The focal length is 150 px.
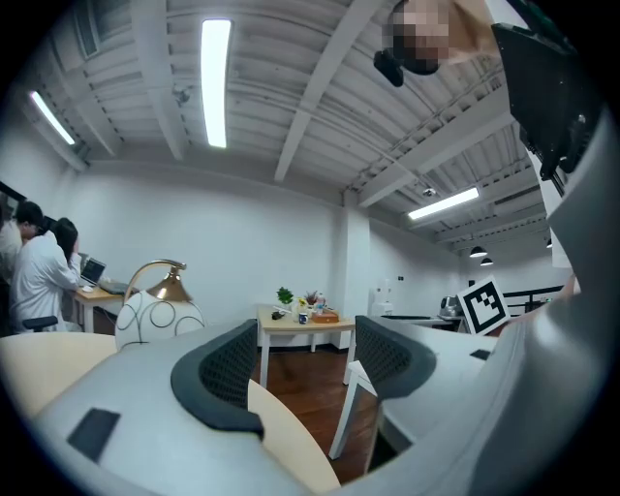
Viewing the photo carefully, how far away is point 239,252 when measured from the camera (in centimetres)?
203.4

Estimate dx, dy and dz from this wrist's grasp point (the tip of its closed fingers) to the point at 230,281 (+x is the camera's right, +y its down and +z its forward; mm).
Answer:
(-1101, 447, 1807)

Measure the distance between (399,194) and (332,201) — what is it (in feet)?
4.895

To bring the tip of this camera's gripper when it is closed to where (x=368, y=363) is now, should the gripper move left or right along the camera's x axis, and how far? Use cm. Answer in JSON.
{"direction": "right", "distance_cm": 3.1}

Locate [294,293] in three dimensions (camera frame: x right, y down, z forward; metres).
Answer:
(-0.191, 0.744, 2.260)

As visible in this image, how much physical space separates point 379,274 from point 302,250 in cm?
189.8

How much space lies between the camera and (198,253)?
1.796 meters

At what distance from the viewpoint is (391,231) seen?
11.397ft

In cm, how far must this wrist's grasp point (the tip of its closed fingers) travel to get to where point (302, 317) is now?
132.6

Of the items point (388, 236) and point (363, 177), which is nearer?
point (363, 177)

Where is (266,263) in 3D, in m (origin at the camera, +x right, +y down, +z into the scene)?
(-0.608, 0.254, 2.167)

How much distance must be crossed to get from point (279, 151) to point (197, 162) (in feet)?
4.471

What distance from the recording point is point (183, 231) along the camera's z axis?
5.740 feet

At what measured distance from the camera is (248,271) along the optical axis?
2040 millimetres

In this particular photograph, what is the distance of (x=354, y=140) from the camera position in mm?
1747

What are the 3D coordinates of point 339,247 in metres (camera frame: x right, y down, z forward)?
(0.614, 0.022, 2.723)

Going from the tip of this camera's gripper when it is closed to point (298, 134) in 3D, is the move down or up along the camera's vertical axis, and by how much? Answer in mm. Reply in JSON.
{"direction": "up", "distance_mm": 1338}

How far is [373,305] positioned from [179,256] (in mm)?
3319

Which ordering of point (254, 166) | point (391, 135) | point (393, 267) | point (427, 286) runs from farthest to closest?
point (427, 286)
point (393, 267)
point (254, 166)
point (391, 135)

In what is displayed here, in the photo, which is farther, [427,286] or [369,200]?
[427,286]

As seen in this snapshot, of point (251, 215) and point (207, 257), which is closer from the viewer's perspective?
point (207, 257)

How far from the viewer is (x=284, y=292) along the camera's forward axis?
1790mm

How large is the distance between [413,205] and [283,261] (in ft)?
10.825

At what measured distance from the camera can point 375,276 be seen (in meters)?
3.011

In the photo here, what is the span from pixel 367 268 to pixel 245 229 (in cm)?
222.9

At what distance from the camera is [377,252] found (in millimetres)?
3139

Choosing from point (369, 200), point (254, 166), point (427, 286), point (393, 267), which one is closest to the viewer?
point (254, 166)
